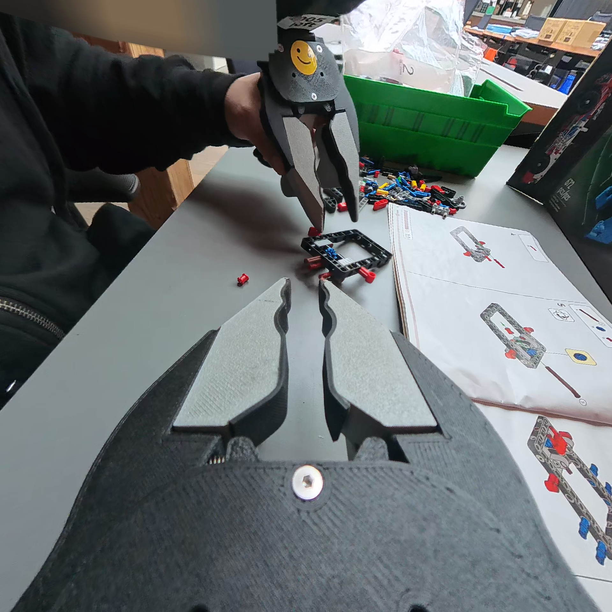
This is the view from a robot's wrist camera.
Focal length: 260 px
The camera sees the spot at (x=352, y=309) at a depth of 4 inches.
The camera sees the spot at (x=263, y=79) at a depth of 8 inches.
The camera sees the spot at (x=334, y=320) at a depth of 4 inches.
The camera sees the spot at (x=229, y=265) at a depth of 10 inches.
